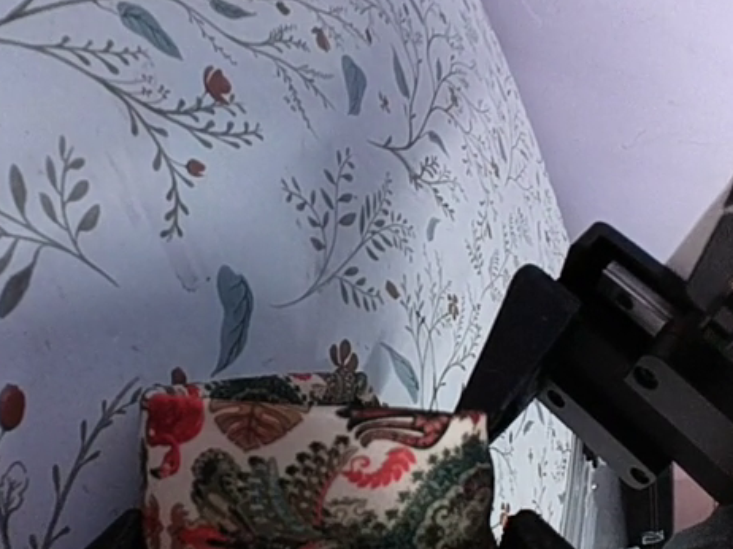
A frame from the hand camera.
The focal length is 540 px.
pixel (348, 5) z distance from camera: 9.4 in
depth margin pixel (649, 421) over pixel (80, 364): 2.3 in
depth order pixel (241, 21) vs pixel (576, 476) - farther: Pixel (576, 476)
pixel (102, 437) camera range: 3.6 in
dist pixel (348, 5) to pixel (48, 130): 7.3 in
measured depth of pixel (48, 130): 3.7 in
